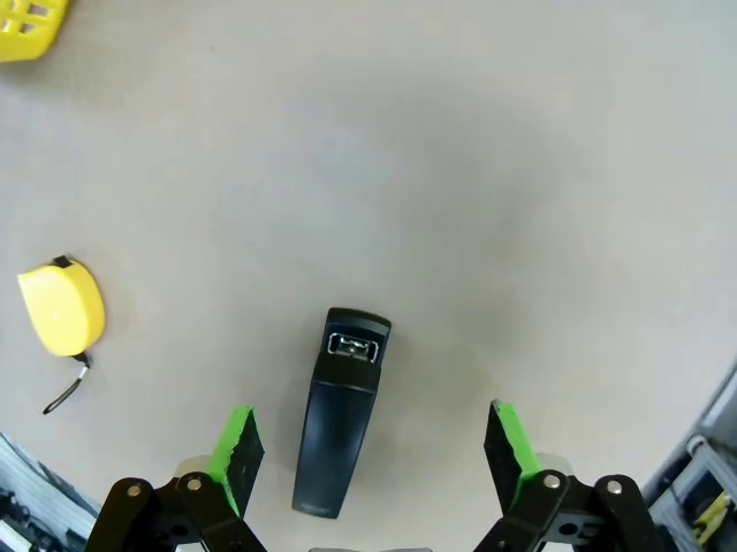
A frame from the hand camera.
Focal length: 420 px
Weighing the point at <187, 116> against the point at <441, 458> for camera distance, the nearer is the point at <187, 116>.
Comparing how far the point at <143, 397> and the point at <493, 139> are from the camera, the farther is the point at <143, 397>.
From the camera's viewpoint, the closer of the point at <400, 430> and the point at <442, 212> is the point at <442, 212>.
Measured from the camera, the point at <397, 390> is 22 centimetres away.
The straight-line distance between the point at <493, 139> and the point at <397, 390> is 14 centimetres.
